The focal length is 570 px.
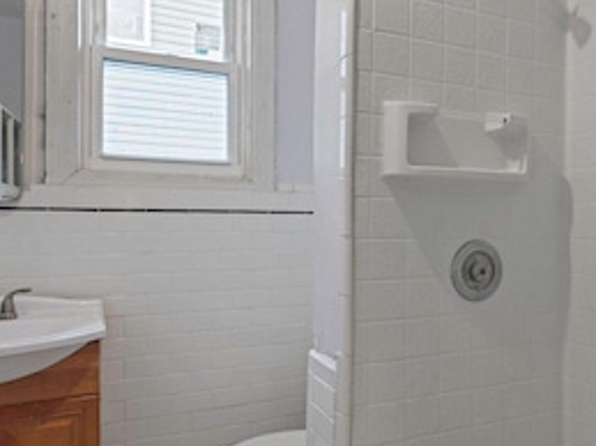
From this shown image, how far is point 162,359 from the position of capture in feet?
7.65

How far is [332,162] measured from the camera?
153 cm

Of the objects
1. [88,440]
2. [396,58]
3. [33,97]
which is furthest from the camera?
[33,97]

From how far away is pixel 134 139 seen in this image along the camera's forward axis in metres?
2.39

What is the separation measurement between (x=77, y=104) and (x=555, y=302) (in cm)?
181

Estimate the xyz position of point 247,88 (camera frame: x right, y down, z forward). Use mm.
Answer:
(-170, -547, 2446)

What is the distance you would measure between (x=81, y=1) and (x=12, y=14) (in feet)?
0.75

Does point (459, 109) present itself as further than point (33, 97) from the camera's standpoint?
No

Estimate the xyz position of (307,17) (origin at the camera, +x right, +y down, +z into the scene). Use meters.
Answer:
(0.07, -0.88, 2.51)

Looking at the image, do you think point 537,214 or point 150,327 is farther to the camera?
point 150,327

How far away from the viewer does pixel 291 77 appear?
8.11ft

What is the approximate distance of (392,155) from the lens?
4.53ft

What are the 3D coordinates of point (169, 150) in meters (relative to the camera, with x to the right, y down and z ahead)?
(-0.46, -0.28, 2.42)

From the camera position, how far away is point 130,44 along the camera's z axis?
7.85 feet

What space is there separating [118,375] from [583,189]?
5.80 ft

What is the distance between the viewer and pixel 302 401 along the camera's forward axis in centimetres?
250

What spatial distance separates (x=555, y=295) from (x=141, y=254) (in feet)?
4.96

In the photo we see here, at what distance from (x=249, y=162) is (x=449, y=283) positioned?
3.93 feet

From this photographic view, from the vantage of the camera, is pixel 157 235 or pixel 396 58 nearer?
pixel 396 58

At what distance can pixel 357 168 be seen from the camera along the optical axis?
141 cm

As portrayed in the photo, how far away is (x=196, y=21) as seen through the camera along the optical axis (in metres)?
2.47

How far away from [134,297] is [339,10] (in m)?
1.35

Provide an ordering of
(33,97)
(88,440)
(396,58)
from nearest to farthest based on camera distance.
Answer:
(396,58), (88,440), (33,97)
